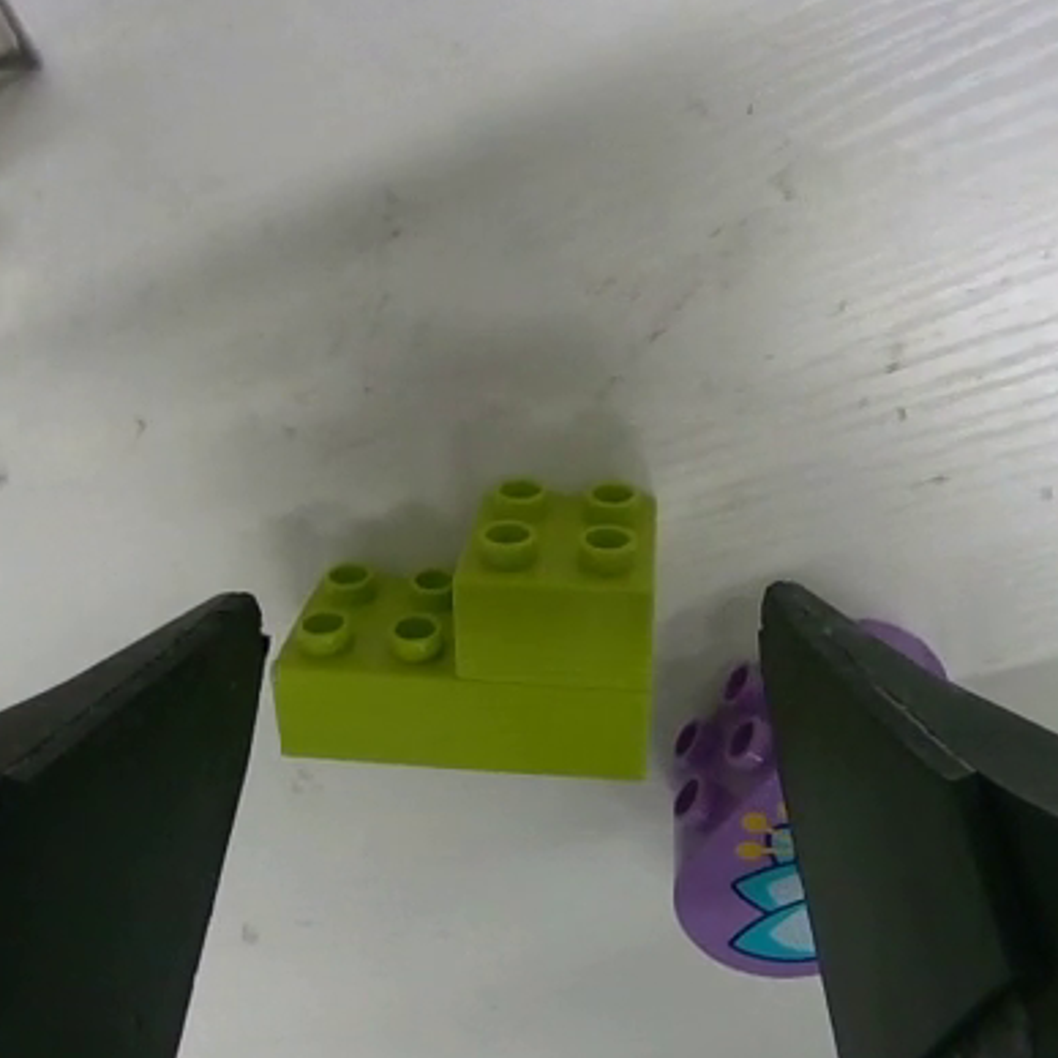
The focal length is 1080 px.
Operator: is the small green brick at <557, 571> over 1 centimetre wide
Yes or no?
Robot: yes
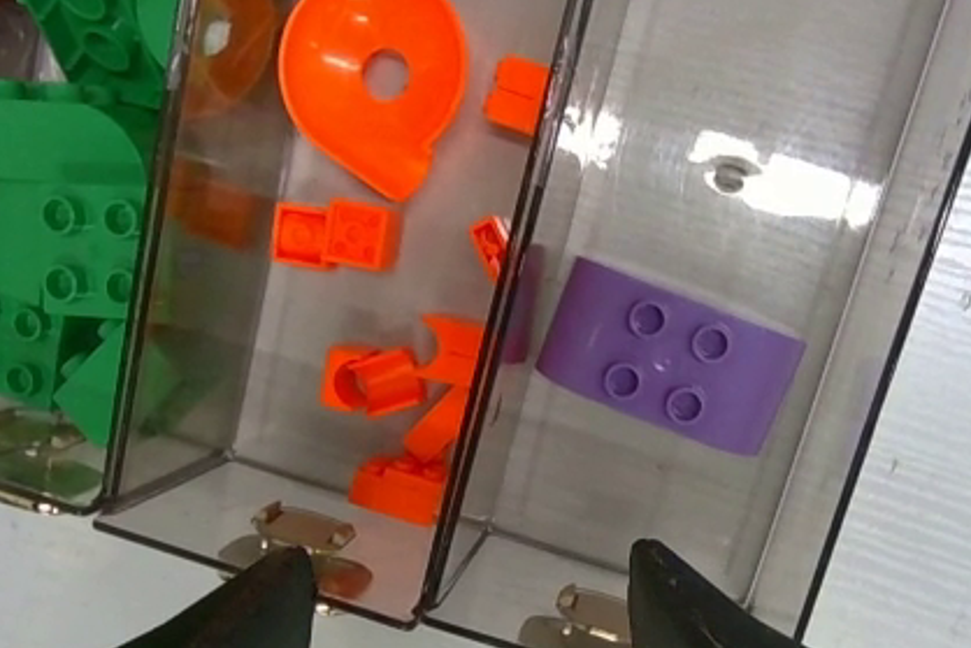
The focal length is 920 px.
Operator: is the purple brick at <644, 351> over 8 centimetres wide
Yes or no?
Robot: no
